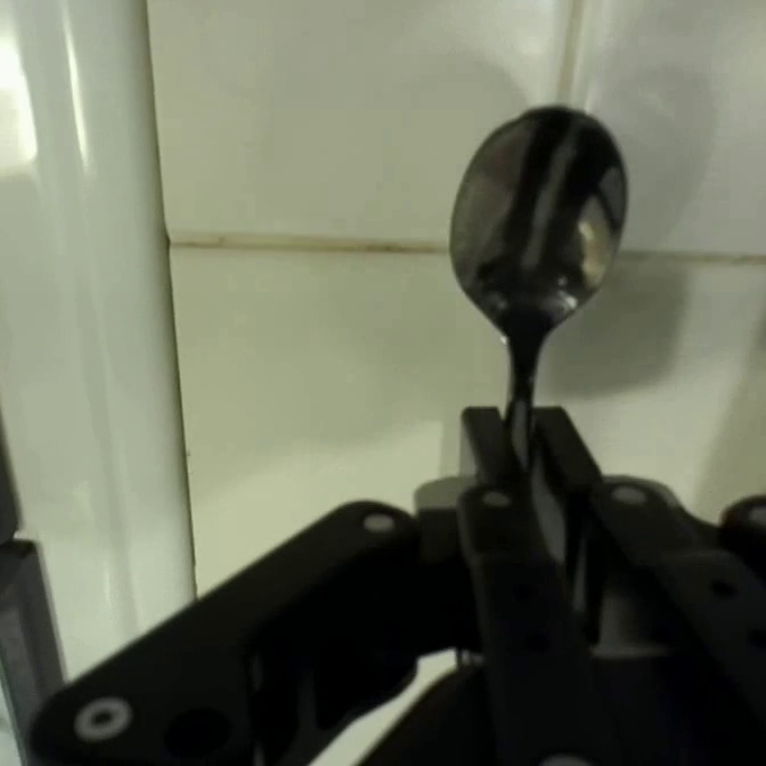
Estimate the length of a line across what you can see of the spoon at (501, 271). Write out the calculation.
True size ≈ 2.8 cm
Opposite edges: (449, 250), (584, 305)
Apparent size = √((584 − 449)² + (305 − 250)²) = 146 px
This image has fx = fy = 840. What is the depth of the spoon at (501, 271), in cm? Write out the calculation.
Depth = focal length × true size ÷ apparent size = 840 × 2.8 ÷ 146 = 16.1 cm
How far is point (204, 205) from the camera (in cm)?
17.5
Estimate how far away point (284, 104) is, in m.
0.16
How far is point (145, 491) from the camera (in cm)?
21.6
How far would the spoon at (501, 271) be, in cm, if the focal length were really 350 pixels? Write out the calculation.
Depth = focal length × true size ÷ apparent size = 350 × 2.8 ÷ 146 = 6.7 cm
